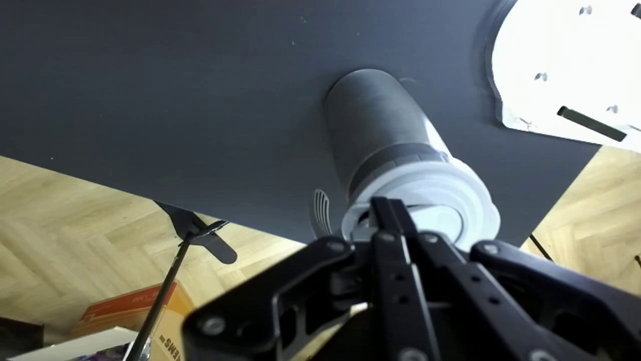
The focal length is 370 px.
| closest to lens, the surface at (413, 343) or the linkages seen at (245, 299) | surface at (413, 343) |
| deeper of the surface at (603, 21) and the surface at (197, 280) | surface at (197, 280) |
| the surface at (533, 215) distance to camera (cm) | 50.4 |
